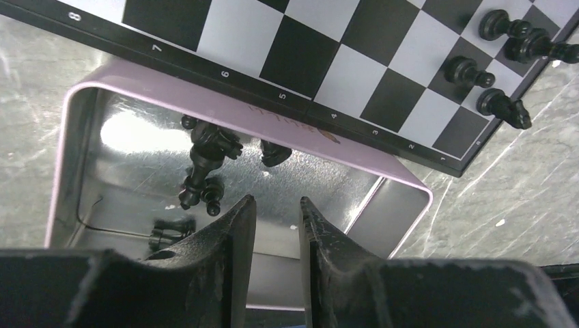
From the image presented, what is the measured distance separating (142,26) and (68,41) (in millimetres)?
40

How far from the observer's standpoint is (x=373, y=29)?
0.150m

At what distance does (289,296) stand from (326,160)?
102 millimetres

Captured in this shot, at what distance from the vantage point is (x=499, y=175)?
0.849 ft

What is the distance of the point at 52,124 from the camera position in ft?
0.499

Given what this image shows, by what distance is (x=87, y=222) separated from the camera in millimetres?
181

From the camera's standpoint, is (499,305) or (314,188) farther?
(314,188)

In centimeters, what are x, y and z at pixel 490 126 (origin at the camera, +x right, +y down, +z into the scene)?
(14.1, -2.8, 20.4)

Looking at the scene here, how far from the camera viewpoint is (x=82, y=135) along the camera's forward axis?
5.74 inches

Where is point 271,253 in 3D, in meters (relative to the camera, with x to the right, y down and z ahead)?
(-0.014, 0.070, 0.238)

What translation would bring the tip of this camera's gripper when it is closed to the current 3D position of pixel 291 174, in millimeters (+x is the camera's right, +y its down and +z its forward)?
(8, -12, 52)

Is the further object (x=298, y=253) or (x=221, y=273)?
(x=298, y=253)

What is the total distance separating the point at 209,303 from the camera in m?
0.065

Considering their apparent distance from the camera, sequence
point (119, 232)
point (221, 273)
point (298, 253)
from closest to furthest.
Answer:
point (221, 273), point (119, 232), point (298, 253)

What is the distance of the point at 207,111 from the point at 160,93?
0.019 metres

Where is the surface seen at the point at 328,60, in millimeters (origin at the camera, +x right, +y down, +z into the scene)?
(21, -55, 153)

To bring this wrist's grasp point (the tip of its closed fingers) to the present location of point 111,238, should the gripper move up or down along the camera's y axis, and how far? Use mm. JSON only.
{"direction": "down", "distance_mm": 30}

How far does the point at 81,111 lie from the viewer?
128mm

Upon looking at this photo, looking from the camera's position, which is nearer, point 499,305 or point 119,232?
point 499,305

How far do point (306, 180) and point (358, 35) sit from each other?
99 millimetres

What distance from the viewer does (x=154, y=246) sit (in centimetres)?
19.7

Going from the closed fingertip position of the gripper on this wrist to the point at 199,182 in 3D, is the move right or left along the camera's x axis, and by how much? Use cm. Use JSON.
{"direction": "left", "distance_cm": 4.7}

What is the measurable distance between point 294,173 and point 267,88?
68 mm

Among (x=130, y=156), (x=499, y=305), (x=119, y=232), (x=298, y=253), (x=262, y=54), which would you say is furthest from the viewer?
(x=298, y=253)

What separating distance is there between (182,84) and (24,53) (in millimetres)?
73

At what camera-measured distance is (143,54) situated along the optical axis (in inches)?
5.16

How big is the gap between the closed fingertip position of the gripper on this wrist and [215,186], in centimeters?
5.4
